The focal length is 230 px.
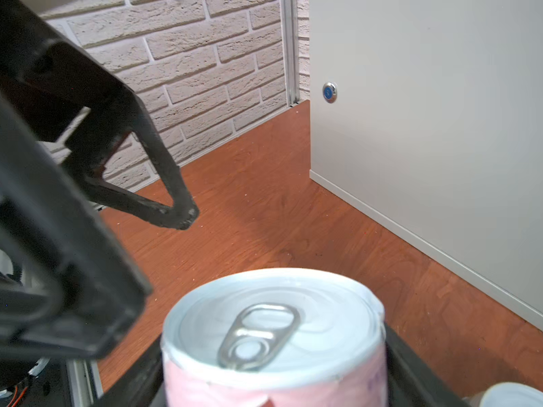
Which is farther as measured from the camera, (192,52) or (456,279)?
(192,52)

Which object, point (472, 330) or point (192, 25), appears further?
point (192, 25)

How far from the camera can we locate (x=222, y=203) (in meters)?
0.458

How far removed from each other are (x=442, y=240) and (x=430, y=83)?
186 millimetres

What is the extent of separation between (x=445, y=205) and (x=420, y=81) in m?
0.138

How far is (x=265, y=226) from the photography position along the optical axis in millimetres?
403

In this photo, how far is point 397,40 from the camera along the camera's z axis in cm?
22.7

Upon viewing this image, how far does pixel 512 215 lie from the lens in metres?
0.220

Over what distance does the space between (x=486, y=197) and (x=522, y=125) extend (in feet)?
0.240

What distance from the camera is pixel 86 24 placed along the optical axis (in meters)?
0.409

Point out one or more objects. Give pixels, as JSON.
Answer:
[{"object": "pink-labelled can", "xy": [268, 324]}]

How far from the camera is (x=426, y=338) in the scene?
25.9 centimetres

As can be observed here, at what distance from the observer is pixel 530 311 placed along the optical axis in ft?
0.813

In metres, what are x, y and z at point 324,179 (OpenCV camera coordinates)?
(0.102, -0.044, 0.437)

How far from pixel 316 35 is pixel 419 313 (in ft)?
1.173

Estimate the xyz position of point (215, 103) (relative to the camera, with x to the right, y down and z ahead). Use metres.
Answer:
(-0.155, -0.261, 0.636)

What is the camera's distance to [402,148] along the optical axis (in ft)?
0.915

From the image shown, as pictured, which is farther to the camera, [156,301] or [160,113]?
[160,113]
